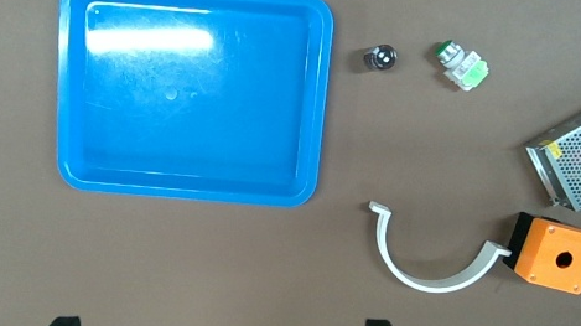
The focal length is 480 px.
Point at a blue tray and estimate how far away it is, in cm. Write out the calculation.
Pixel: (192, 86)
Edge pixels: (59, 81), (324, 102)
Size in pixels = √((324 − 59)² + (102 − 81)²) = 266 px
Real size ≈ 33.1 cm
Distance = focal length × real size / size in pixels = 480 × 33.1 / 266 = 59.7 cm
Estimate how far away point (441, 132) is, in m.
0.631
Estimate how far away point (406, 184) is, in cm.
64.4
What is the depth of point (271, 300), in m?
0.674
